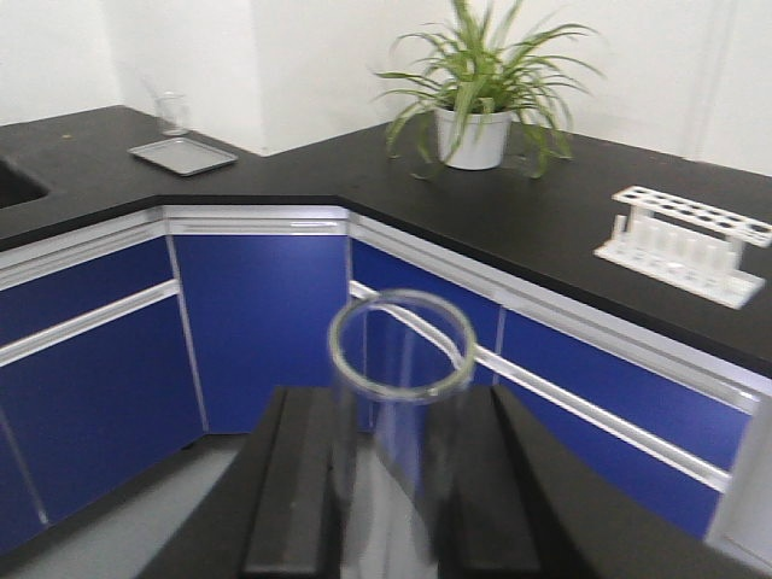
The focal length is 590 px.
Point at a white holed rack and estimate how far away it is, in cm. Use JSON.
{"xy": [697, 262], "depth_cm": 89.1}
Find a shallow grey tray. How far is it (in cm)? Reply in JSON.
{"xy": [183, 156], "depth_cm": 136.8}
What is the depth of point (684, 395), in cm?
85.5
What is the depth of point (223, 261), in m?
1.289
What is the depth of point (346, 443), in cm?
9.4
